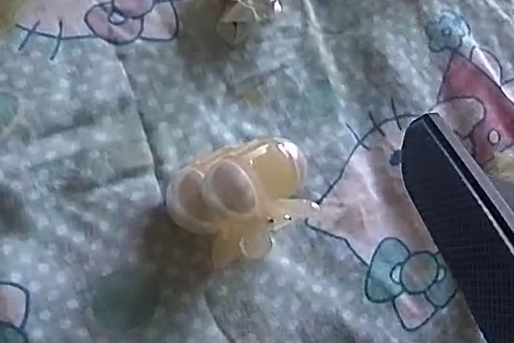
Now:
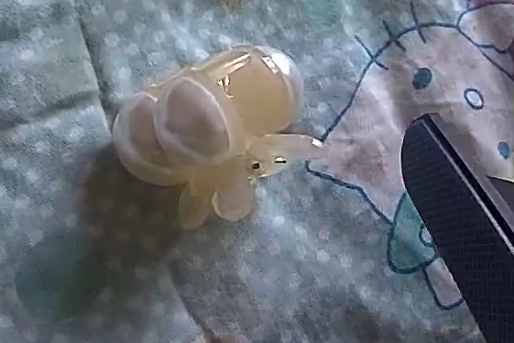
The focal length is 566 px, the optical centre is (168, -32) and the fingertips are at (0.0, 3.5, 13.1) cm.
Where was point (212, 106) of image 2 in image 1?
[243, 178]
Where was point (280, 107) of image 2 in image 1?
[290, 180]
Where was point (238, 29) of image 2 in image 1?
[257, 118]
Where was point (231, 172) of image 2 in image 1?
[254, 225]
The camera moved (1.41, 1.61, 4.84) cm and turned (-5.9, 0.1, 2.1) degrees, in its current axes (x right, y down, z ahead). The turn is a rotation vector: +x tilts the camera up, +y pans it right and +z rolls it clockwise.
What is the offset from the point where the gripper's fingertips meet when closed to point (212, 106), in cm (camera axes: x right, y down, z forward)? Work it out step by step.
Match in image 1: (243, 178)
Lens distortion: too large to triangulate
Estimated depth ≈ 10.6 cm
Right of the camera = (x - centre x) · depth / focal length = (212 - 168) · 10.6 / 566 = 0.8 cm
Down from the camera = (y - centre y) · depth / focal length = (106 - (-32)) · 10.6 / 566 = 2.6 cm
From the fingertips = (right, down, depth) - fingertips = (0.8, 2.6, 10.6) - (0.0, 3.5, 13.1) = (0.8, -0.9, -2.5) cm
Between the fingers? maybe
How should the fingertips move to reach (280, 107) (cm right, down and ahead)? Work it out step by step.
Match in image 1: (290, 180)
Lens distortion: too large to triangulate
Estimated depth ≈ 11.1 cm
Right of the camera = (x - centre x) · depth / focal length = (280 - 168) · 11.1 / 566 = 2.2 cm
Down from the camera = (y - centre y) · depth / focal length = (107 - (-32)) · 11.1 / 566 = 2.7 cm
From the fingertips = (right, down, depth) - fingertips = (2.2, 2.7, 11.1) - (0.0, 3.5, 13.1) = (2.2, -0.8, -2.0) cm
Between the fingers? maybe
